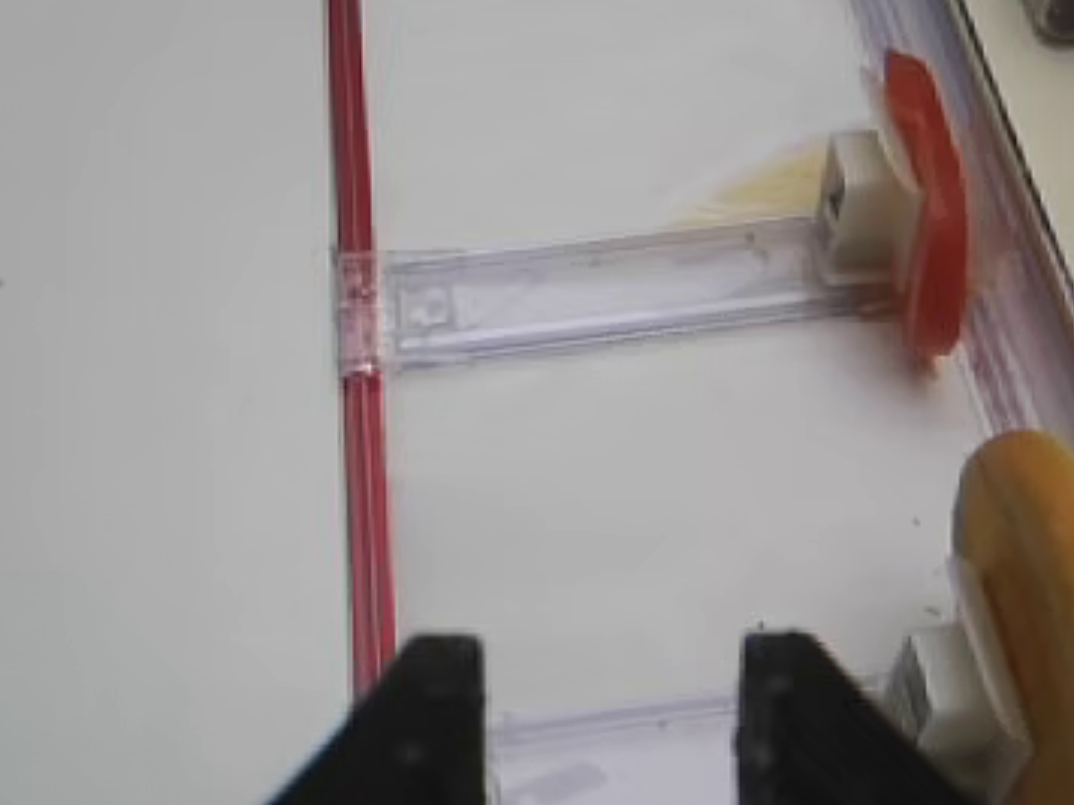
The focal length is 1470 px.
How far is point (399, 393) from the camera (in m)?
0.373
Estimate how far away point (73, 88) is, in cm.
43.5
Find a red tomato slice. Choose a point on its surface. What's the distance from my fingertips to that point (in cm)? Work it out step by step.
Where the fingertips would meet: at (616, 739), depth ≈ 12.1 cm
Red tomato slice: at (939, 263), depth ≈ 34.0 cm
Forward = object depth - fingertip depth = 34.0 - 12.1 = 21.9 cm
Right of the fingertips ≈ 7.6 cm
Down from the fingertips ≈ -5.9 cm
Distance = √(forward² + right² + down²) = √(21.9² + 7.6² + (-5.9)²) = 23.9 cm
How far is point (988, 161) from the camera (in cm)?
39.9
